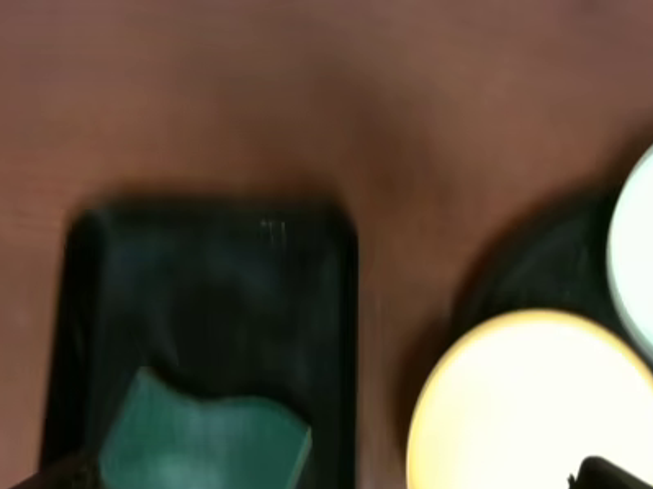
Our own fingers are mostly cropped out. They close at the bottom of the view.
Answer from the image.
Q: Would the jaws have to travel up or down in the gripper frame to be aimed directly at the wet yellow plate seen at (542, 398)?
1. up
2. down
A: 2. down
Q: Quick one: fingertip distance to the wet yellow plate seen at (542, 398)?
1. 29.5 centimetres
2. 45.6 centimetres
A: 1. 29.5 centimetres
